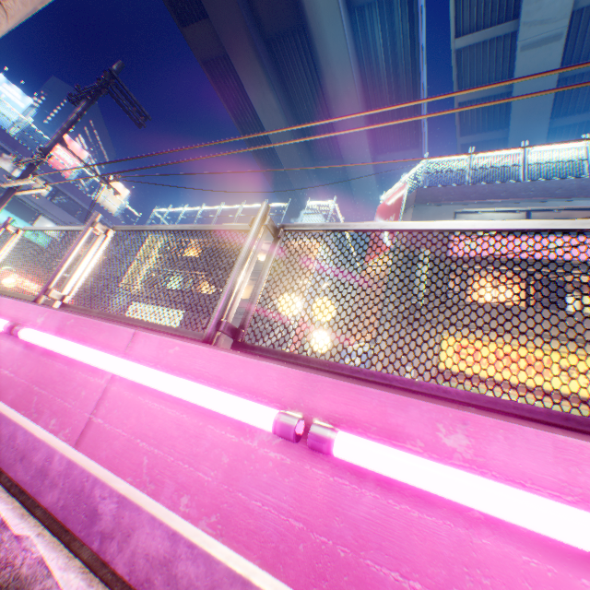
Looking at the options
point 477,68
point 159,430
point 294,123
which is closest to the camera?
point 159,430

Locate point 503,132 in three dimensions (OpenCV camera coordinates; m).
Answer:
(15.64, -12.19, 22.09)

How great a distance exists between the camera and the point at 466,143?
23.9 m

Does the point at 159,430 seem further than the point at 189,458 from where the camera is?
Yes

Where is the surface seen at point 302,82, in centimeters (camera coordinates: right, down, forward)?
(66, -1781, 2472)

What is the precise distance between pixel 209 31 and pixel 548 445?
31.6 metres

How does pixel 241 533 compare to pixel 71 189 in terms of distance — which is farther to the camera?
pixel 71 189

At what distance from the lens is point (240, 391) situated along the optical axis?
143cm

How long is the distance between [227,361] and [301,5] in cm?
2570

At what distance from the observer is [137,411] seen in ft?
5.28

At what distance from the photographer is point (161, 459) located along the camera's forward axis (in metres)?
1.42

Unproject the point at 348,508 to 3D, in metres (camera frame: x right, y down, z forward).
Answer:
(0.19, 0.76, 1.05)

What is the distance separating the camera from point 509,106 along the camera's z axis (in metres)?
20.8

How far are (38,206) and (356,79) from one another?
3136 centimetres

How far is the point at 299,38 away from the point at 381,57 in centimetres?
625

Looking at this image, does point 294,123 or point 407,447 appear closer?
point 407,447

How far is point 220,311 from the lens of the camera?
2.12m

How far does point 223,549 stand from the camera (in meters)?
0.75

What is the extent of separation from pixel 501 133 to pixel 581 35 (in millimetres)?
6114

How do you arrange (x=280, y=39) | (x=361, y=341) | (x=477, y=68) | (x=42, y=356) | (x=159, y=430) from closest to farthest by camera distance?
(x=159, y=430), (x=42, y=356), (x=361, y=341), (x=477, y=68), (x=280, y=39)

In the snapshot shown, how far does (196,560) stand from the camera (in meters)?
0.72

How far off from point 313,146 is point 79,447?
32861 mm

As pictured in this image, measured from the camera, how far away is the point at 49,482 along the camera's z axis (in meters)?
1.00
